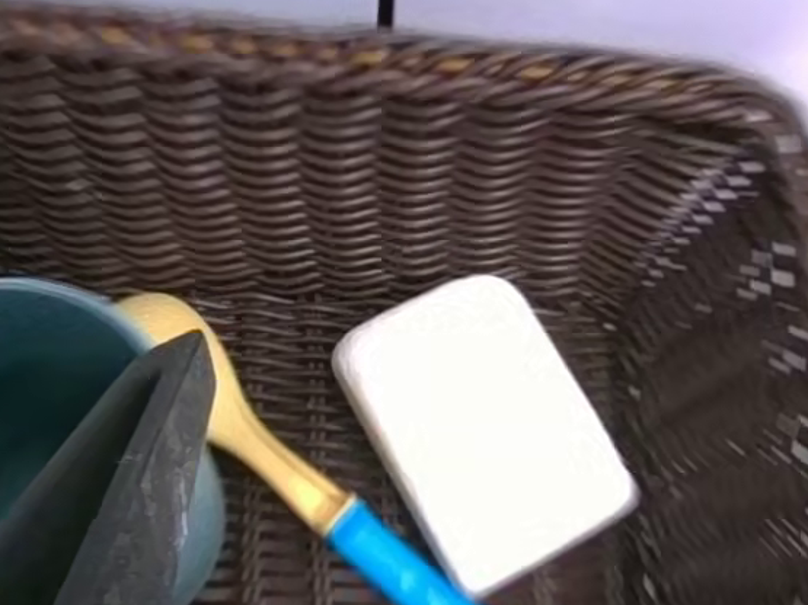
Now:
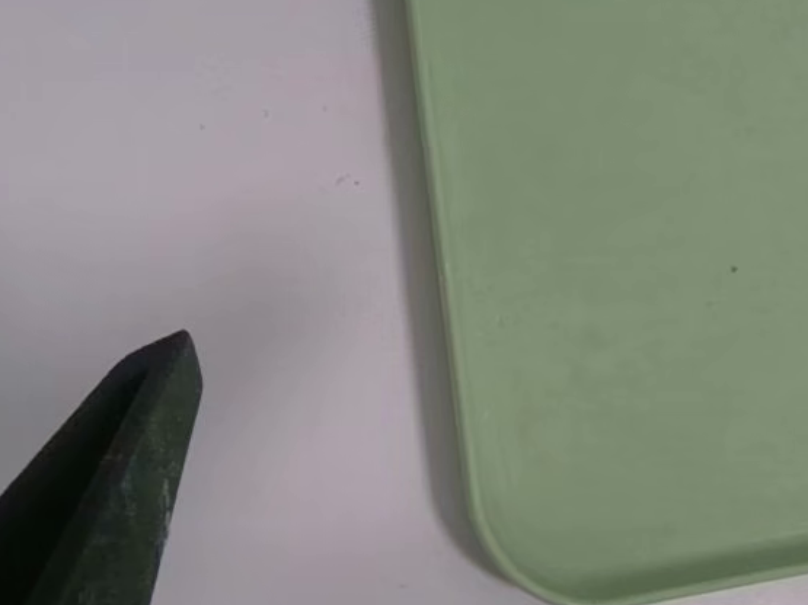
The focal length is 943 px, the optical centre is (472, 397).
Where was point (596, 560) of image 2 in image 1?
out of view
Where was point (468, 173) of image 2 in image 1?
out of view
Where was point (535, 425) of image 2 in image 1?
out of view
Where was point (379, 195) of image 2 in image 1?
out of view
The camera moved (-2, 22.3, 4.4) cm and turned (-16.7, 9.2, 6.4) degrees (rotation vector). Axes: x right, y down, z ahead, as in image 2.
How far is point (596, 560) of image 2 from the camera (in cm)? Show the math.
Same point in image 1: out of view, so can't triangulate
Depth by eye ≈ 25.2 cm
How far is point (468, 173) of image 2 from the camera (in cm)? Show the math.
Same point in image 1: out of view, so can't triangulate
Depth by eye ≈ 25.2 cm
